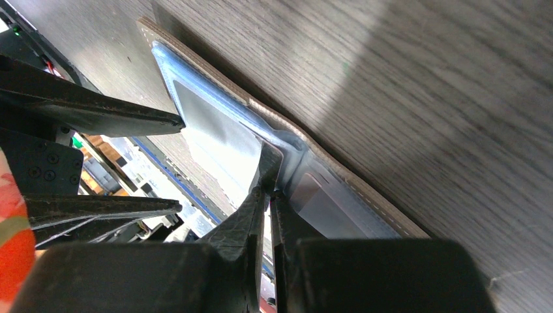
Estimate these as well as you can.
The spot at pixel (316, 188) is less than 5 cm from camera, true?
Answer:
no
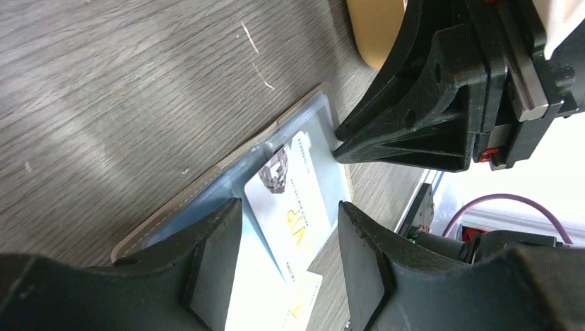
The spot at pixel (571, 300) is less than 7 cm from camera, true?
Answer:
yes
